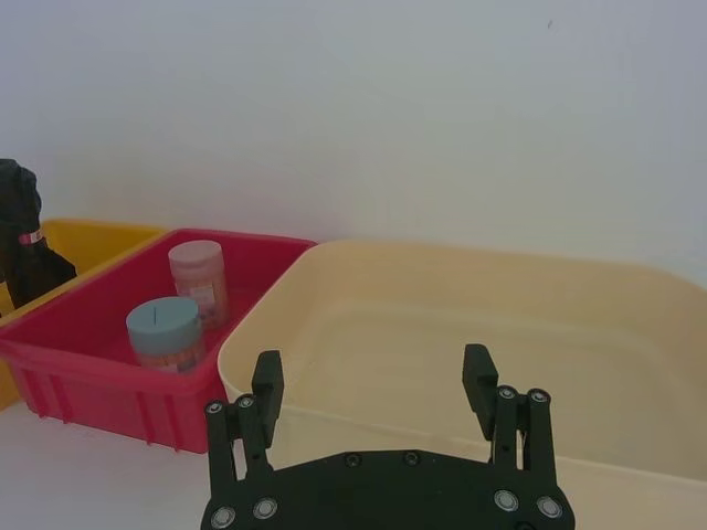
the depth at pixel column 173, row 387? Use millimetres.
That's 264 mm.
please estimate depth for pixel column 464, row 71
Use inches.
The depth is 14.8 in.
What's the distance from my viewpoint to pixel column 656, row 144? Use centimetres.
Approximately 36.1 cm.
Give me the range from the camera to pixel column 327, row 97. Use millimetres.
Around 416 mm.
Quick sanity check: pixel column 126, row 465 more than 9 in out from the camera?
Yes
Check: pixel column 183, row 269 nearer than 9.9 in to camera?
No
